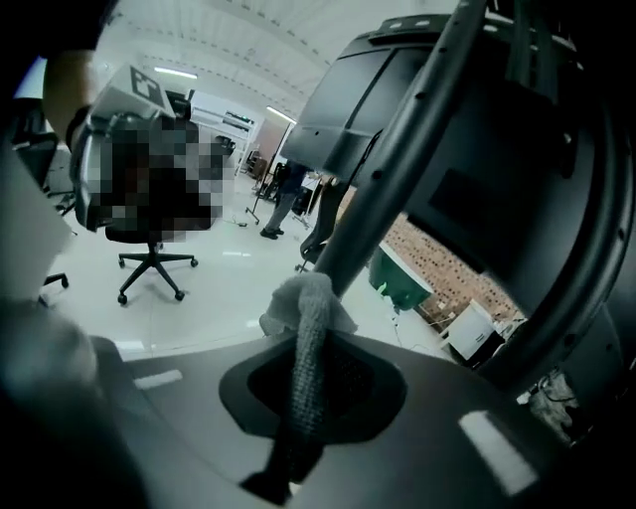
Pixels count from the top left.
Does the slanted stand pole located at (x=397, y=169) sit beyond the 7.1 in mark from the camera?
no
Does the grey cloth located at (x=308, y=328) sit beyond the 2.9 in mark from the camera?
yes
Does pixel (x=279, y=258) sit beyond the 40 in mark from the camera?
yes
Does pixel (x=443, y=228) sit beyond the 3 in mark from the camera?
yes
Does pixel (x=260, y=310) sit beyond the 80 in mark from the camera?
no
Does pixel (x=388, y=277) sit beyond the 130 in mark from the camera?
no
